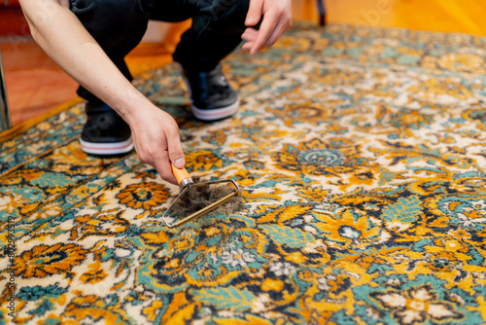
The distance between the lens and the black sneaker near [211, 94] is 1.42 metres.
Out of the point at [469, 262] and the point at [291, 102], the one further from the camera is the point at [291, 102].
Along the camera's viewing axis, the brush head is 1.11 metres out.
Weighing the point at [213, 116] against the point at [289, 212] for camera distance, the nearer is the point at [289, 212].
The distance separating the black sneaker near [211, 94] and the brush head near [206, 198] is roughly 0.37 metres.
